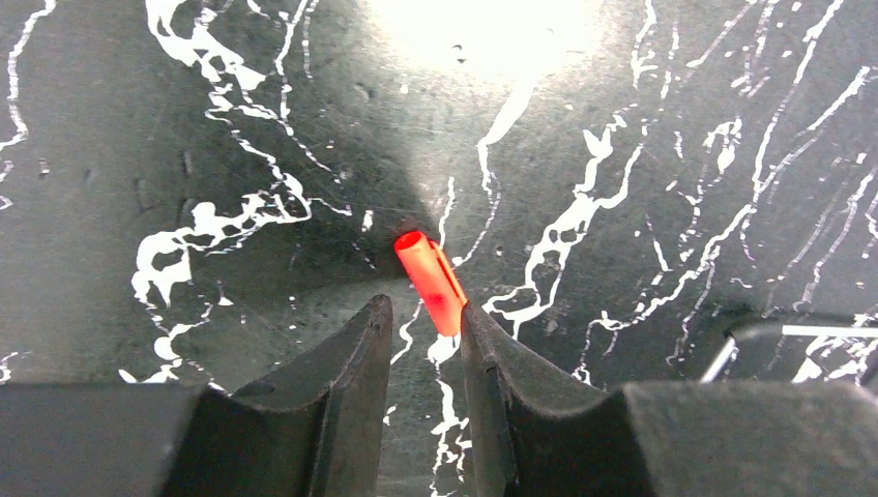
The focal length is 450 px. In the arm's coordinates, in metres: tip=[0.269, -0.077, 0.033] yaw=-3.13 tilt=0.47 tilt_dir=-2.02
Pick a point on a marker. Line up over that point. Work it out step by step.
Marker: at (418, 253)
Where the gripper would land: (419, 295)
Offset right in the picture ≈ 0.000 m
Offset up in the picture ≈ 0.016 m
Picture right, in the arm's axes = (cos(yaw), sin(yaw)) = (cos(-3.13), sin(-3.13)) = (-1.000, -0.012)
Picture up, in the arm's axes = (-sin(yaw), cos(yaw)) = (0.012, -1.000)
Move = offset right * picture right + offset up * picture up = 0.000 * (-1.000, -0.012) + 0.016 * (0.012, -1.000) = (0.000, -0.016) m
New position = tip + move = (0.269, -0.077) + (0.000, -0.016) = (0.269, -0.093) m
Length of the move = sqrt(0.000^2 + (-0.016)^2) = 0.016 m
Lined up to begin with (within 0.02 m)? 0.016 < 0.02, so yes
